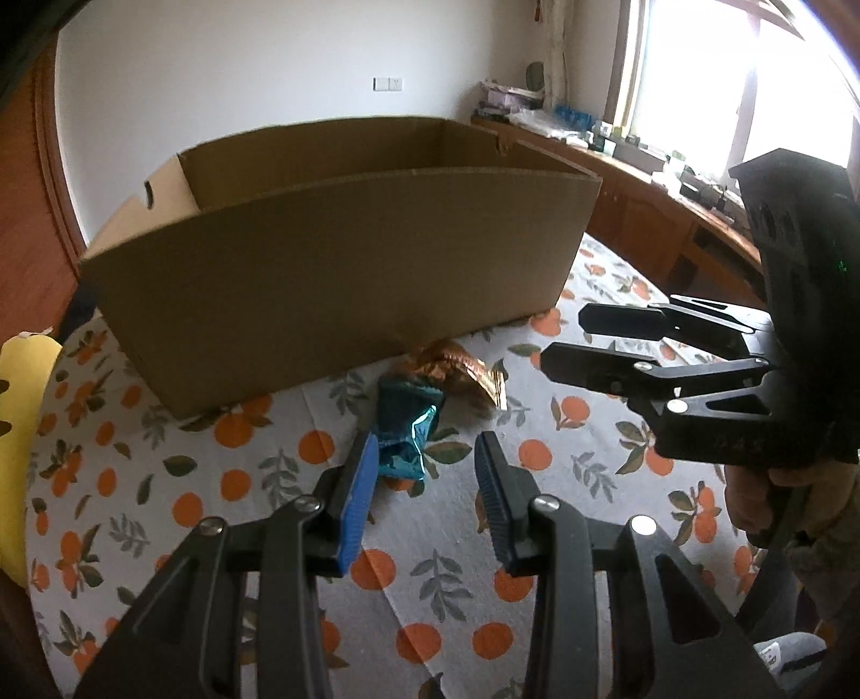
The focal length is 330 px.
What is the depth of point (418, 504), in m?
0.153
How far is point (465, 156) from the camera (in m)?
0.298
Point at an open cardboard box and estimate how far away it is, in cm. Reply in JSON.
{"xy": [344, 280], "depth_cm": 15.3}
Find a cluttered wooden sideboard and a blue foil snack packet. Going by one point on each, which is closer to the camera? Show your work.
Cluttered wooden sideboard: pixel (645, 178), depth ≈ 104.2 cm
Blue foil snack packet: pixel (403, 433), depth ≈ 16.5 cm
Depths: 16.5 < 104.2
Closer: blue foil snack packet
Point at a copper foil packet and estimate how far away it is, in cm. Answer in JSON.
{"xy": [466, 373], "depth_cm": 18.9}
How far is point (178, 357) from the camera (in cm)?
13.3
